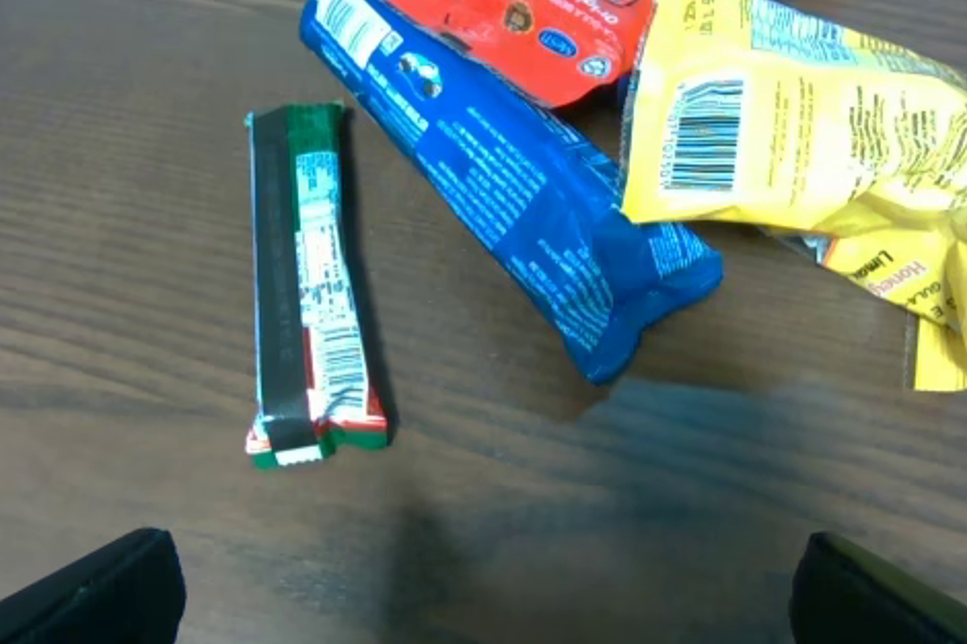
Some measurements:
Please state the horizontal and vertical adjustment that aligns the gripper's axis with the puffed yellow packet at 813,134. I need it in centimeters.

right: 9.0 cm and up: 4.1 cm

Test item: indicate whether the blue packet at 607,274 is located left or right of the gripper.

right

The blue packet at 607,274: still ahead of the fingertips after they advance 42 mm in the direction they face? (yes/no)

yes

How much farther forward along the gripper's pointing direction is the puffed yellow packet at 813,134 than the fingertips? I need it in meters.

0.113 m

